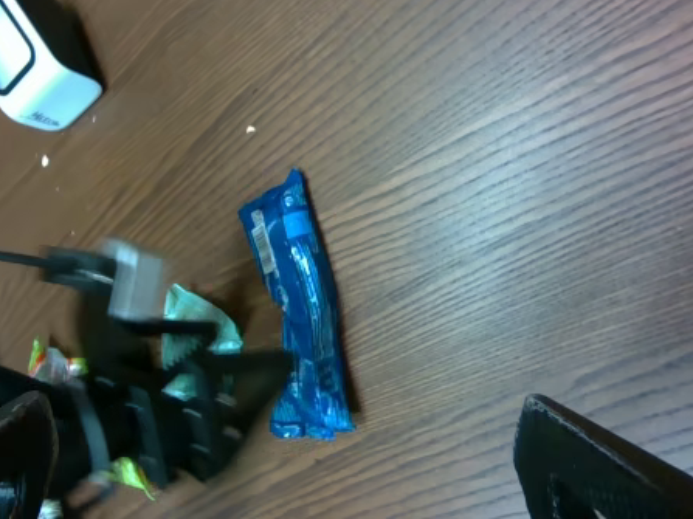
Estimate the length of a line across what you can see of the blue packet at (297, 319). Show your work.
Real size ≈ 18.9 cm
Edges: (277, 186), (316, 437)
Size in pixels = √((316 − 277)² + (437 − 186)²) = 254 px
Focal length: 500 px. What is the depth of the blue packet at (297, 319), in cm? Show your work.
Depth = focal length × real size ÷ size in pixels = 500 × 18.9 ÷ 254 = 37.2 cm
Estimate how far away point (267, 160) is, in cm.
40.3
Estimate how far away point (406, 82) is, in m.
0.342
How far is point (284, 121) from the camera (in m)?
0.393
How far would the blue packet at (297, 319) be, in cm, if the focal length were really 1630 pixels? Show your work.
Depth = focal length × real size ÷ size in pixels = 1630 × 18.9 ÷ 254 = 121.3 cm
